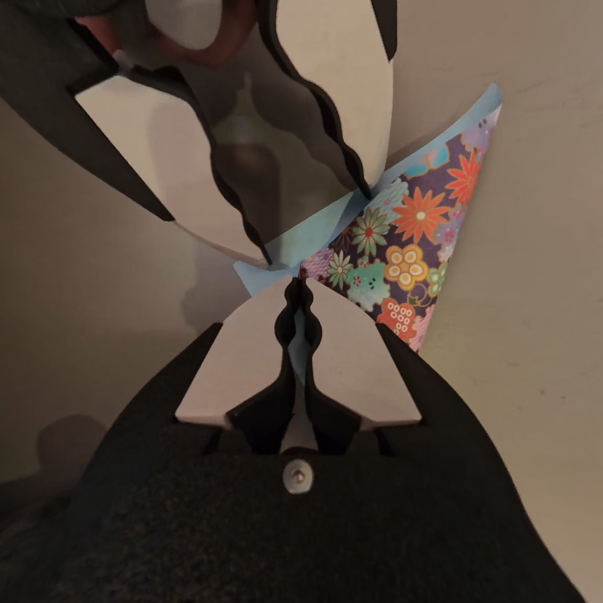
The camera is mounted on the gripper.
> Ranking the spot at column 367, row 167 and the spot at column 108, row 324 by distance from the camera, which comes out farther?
spot at column 108, row 324
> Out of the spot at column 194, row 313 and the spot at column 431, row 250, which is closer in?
spot at column 431, row 250
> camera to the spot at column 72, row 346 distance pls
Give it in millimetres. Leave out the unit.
165
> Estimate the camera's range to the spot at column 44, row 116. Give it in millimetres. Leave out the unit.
66
